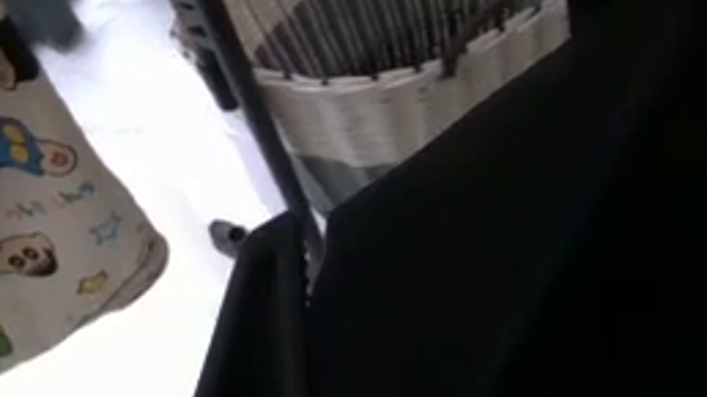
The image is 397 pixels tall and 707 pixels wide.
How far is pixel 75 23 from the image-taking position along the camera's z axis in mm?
1547

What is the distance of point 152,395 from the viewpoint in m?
1.176

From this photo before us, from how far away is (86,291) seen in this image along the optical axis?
0.556 m

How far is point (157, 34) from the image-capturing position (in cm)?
150.2

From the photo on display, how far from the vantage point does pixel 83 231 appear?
512 mm

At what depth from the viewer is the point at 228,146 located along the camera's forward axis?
1363 mm

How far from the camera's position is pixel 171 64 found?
4.812ft

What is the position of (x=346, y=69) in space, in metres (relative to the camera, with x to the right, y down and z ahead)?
(-0.014, -0.166, 1.194)

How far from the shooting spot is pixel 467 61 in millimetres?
802

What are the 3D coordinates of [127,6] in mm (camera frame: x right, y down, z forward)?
(-398, -334, 1553)

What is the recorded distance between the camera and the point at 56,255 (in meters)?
0.523

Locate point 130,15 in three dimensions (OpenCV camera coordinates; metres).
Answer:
(-0.391, -0.317, 1.543)

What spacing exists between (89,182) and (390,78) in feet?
1.239
